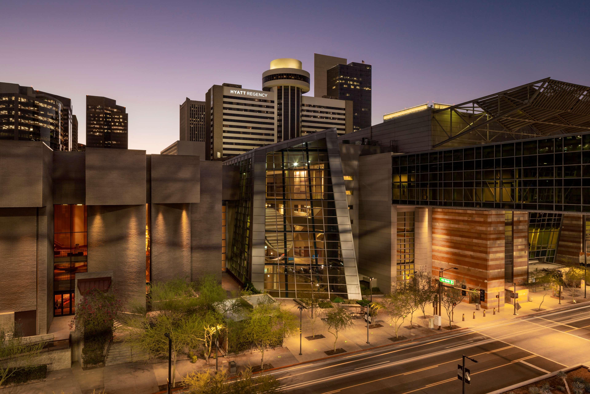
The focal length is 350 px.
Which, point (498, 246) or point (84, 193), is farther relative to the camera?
point (498, 246)

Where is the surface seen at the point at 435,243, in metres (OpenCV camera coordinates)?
(21.99, 7.33, 55.53)

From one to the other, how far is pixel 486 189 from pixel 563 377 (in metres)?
22.5

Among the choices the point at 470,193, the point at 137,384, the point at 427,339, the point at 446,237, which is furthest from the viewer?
the point at 446,237

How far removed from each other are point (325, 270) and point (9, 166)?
37.8 metres

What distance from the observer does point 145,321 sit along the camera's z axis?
31.2 meters

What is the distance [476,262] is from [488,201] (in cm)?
1048

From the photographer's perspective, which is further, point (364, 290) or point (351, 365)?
point (364, 290)

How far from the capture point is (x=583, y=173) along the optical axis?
34.6 metres

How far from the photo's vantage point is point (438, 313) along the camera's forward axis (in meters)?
42.3

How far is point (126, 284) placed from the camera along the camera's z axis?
4059 centimetres

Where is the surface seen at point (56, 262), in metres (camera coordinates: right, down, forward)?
(-27.46, 7.49, 40.72)

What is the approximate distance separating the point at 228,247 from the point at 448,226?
38.0 m

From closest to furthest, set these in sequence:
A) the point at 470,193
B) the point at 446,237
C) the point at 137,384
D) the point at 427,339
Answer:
1. the point at 137,384
2. the point at 427,339
3. the point at 470,193
4. the point at 446,237

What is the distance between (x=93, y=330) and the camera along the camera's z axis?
3172 centimetres

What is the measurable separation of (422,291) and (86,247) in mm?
41048

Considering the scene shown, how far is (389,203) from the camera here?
178 ft

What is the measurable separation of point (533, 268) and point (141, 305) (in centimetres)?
6038

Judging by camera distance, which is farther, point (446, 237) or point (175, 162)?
point (446, 237)

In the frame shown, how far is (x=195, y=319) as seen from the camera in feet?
99.6

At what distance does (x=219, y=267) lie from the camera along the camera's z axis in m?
49.0

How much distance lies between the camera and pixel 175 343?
28875mm

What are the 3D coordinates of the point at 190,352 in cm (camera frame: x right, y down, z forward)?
(-942, 1397, 3197)
